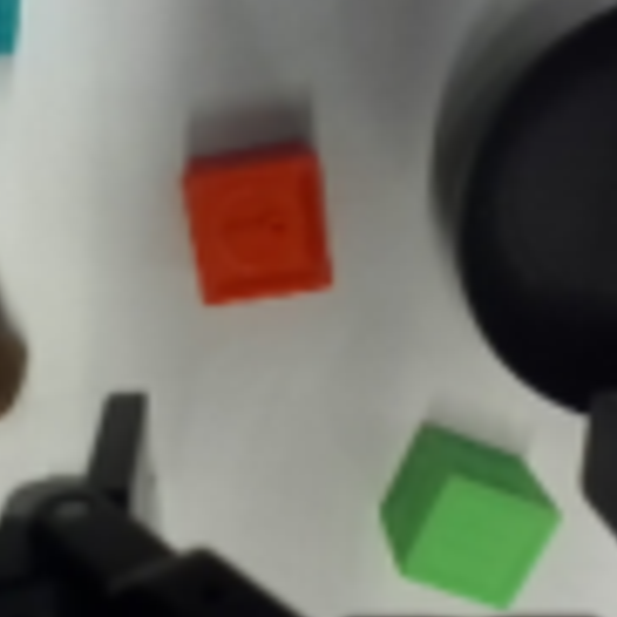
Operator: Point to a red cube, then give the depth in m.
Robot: (254, 227), 0.340 m
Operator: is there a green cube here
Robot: yes
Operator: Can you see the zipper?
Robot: no
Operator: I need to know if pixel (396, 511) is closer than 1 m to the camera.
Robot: yes
